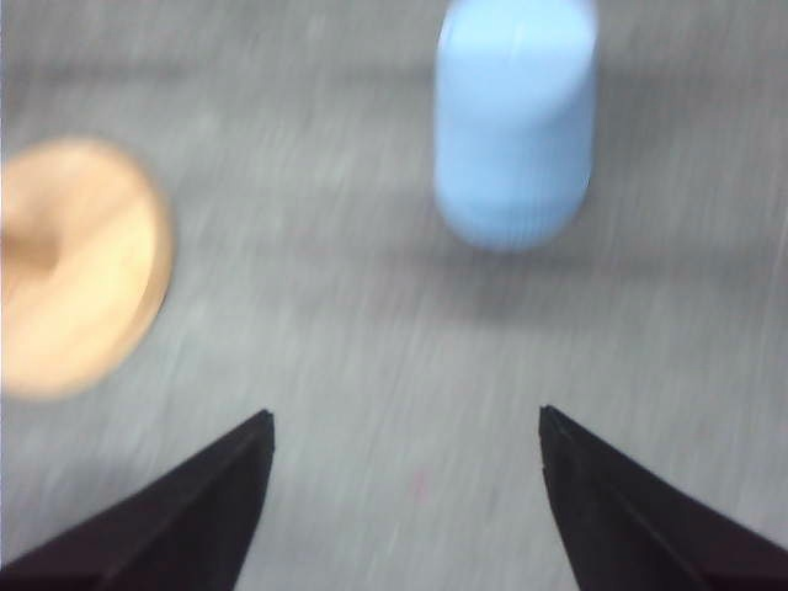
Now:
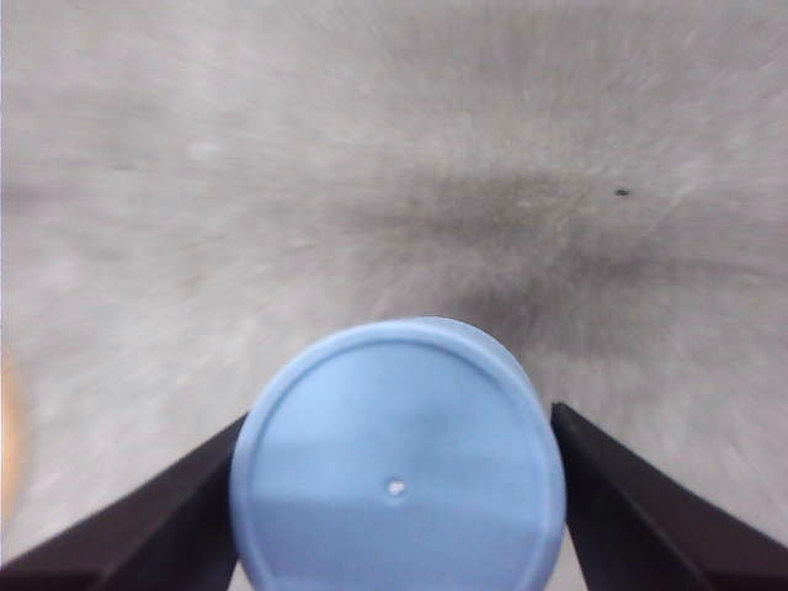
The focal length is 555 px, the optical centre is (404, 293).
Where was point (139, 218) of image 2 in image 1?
[264, 90]
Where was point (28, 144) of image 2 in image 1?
[175, 42]
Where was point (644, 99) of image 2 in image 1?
out of view
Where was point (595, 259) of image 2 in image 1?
[613, 98]
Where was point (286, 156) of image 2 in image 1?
[376, 40]
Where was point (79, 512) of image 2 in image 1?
[222, 303]
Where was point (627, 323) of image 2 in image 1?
[638, 141]
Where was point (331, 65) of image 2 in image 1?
out of view
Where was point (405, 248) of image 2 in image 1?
hidden
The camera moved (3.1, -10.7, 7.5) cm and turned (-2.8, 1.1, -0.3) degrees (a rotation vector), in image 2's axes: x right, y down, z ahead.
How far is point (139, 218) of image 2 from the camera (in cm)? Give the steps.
In image 1: (264, 90)
Lens distortion: small
Without the rotation = (264, 90) rotated by (2.8, -1.1, 0.3) degrees = (251, 57)
Shift in y = 57 - 218 = -161 px
Pixels from centre = 57 - 293 = -236 px
Depth = (focal length · move down - pixels from centre · move ahead) / shift = (555 · (-10.7) - (-236) · 7.5) / (-161) = (-5938.5 - (-1770)) / (-161) = -4168.5 / (-161) = 25.9 cm
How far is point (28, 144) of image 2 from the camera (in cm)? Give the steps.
In image 1: (175, 42)
Lens distortion: small
Without the rotation = (175, 42) rotated by (2.8, -1.1, 0.3) degrees = (158, 5)
Shift in y = 5 - 144 = -139 px
Pixels from centre = 5 - 293 = -288 px
Depth = (focal length · move down - pixels from centre · move ahead) / shift = (555 · (-10.7) - (-288) · 7.5) / (-139) = (-5938.5 - (-2160)) / (-139) = -3778.5 / (-139) = 27.2 cm
